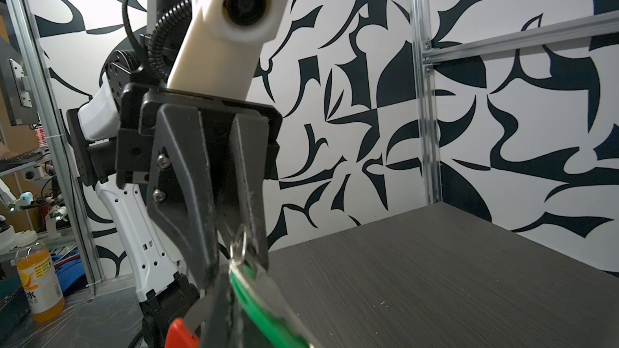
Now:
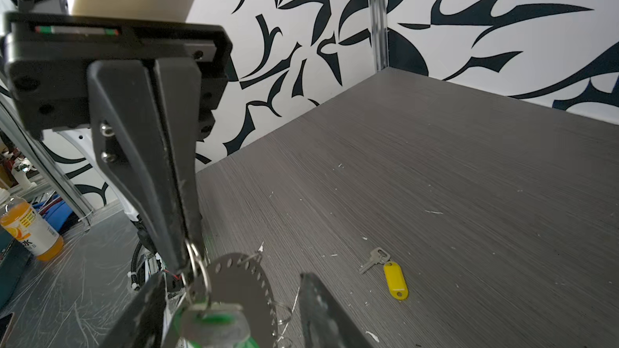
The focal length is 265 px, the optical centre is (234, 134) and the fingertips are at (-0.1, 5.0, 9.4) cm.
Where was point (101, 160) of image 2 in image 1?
[151, 199]
